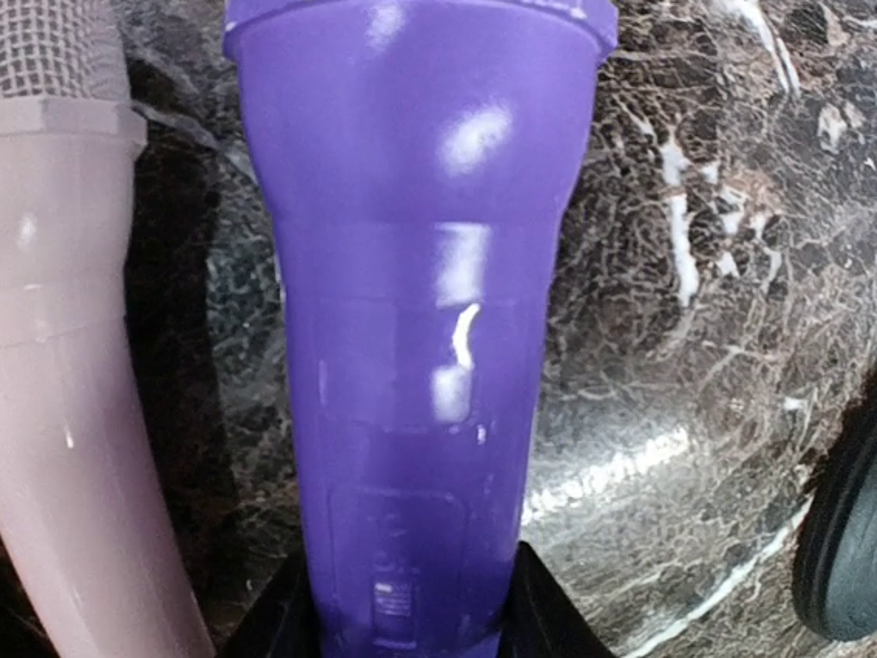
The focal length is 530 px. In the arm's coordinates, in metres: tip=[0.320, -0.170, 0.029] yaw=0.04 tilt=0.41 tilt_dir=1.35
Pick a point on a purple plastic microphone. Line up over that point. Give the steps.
Purple plastic microphone: at (418, 271)
Spot straight below the gripper: (410, 570)
Gap right in the image ≈ -0.003 m
Gap up in the image ≈ 0.056 m
Image right, in the arm's axes = (cos(yaw), sin(yaw)) = (cos(0.04), sin(0.04)) = (0.999, 0.040)
Image up, in the arm's axes = (-sin(yaw), cos(yaw)) = (-0.040, 0.999)
Move = gap right × image right + gap up × image up = -0.003 × (0.999, 0.040) + 0.056 × (-0.040, 0.999) = (-0.005, 0.056) m
Target = tip + move = (0.320, -0.170) + (-0.005, 0.056) = (0.315, -0.114) m
Length of the move = √((-0.005)² + 0.056²) = 0.056 m
Lined up to begin with (within 0.02 m)? 0.056 ≥ 0.02, so no
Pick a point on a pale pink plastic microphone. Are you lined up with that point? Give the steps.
Pale pink plastic microphone: at (23, 271)
Spot straight below the gripper: (410, 570)
Gap right in the image ≈ -0.058 m
Gap up in the image ≈ 0.057 m
Image right, in the arm's axes = (cos(yaw), sin(yaw)) = (cos(0.04), sin(0.04)) = (0.999, 0.040)
Image up, in the arm's axes = (-sin(yaw), cos(yaw)) = (-0.040, 0.999)
Move = gap right × image right + gap up × image up = -0.058 × (0.999, 0.040) + 0.057 × (-0.040, 0.999) = (-0.060, 0.055) m
Target = tip + move = (0.320, -0.170) + (-0.060, 0.055) = (0.260, -0.115) m
Length of the move = √((-0.060)² + 0.055²) = 0.081 m
Lined up (within 0.02 m)? 0.081 ≥ 0.02, so no
